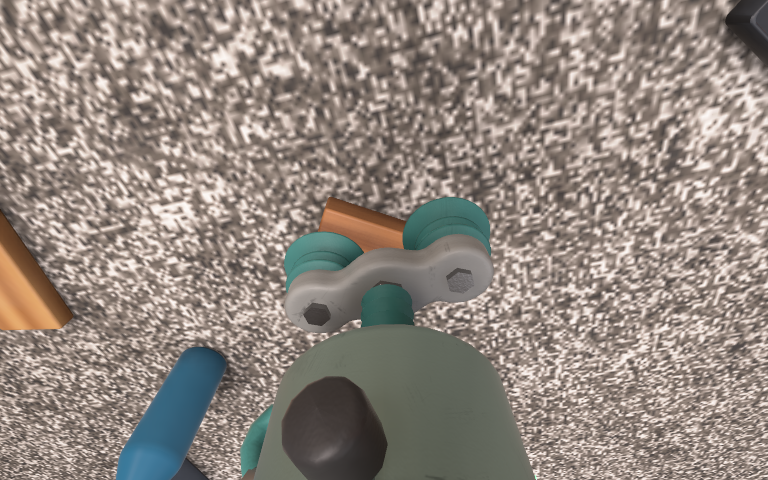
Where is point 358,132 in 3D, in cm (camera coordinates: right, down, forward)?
(-2.3, -9.8, 31.5)

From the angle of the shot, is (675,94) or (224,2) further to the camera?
(675,94)

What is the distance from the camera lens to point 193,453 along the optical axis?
61.3cm

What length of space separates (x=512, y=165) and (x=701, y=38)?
0.546ft

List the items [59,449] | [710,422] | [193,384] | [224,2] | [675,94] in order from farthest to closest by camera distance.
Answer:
1. [59,449]
2. [710,422]
3. [193,384]
4. [675,94]
5. [224,2]

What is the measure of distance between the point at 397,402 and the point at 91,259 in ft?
1.55

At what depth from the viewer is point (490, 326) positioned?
44.5 cm

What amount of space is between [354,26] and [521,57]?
0.449 ft

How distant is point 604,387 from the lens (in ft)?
1.67

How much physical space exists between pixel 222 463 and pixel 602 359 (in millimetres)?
661

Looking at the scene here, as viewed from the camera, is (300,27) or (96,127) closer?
(300,27)

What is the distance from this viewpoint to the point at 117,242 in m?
0.38

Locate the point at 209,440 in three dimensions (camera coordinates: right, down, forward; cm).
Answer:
(-29.7, 34.2, 59.0)

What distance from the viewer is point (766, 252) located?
38.3 cm

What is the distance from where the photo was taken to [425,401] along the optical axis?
5.4 cm

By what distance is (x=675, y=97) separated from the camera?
0.30m

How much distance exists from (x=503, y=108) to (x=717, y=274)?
33.4cm

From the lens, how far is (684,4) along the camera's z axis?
0.26 meters

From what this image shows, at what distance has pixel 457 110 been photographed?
0.999ft

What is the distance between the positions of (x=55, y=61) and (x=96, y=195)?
0.400 ft

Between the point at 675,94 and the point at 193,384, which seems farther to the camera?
the point at 193,384

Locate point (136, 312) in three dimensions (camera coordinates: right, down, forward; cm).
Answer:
(-31.0, 9.1, 43.4)

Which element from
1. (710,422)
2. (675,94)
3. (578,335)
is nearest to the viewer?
(675,94)
